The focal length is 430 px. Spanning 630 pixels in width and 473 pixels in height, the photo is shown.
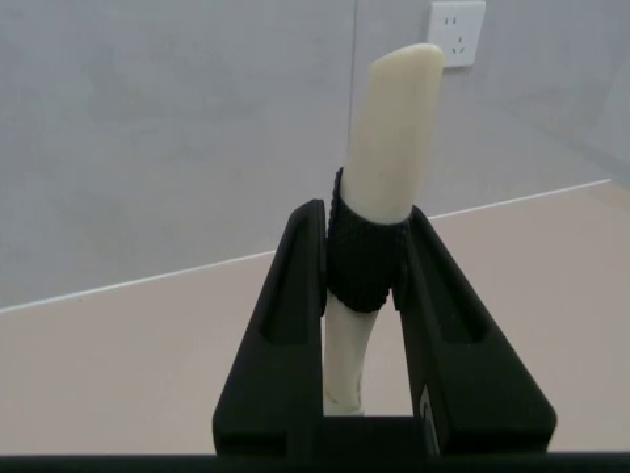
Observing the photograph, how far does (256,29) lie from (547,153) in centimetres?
55.0

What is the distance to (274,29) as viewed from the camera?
0.461 metres

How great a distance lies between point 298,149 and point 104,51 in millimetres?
239

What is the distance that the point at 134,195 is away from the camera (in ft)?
1.640

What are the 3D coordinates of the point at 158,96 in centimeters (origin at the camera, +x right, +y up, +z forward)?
(-16.4, 14.7, 45.1)

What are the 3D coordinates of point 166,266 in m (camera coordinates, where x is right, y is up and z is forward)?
(-0.198, -0.039, 0.570)

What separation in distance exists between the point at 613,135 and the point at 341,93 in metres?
0.571

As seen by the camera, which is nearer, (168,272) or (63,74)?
(63,74)

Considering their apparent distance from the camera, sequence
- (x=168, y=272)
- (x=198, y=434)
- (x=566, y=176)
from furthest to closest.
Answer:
(x=566, y=176)
(x=168, y=272)
(x=198, y=434)

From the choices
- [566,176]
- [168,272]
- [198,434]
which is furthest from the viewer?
[566,176]

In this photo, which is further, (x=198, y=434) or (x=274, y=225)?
(x=274, y=225)

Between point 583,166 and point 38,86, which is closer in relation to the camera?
point 38,86

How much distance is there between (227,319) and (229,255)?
11.5 centimetres

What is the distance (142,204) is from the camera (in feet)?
1.672

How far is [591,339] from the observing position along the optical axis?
50.5 cm

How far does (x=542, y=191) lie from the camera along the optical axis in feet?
2.547

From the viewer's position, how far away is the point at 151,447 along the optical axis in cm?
38.8

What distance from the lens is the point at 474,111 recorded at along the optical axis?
24.65 inches

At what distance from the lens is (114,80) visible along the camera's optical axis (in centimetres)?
42.7

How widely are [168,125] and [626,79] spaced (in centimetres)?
73.7

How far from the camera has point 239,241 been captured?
596mm

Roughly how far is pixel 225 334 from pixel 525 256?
44.0 cm

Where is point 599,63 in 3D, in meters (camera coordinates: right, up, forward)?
(0.451, 0.274, 0.659)
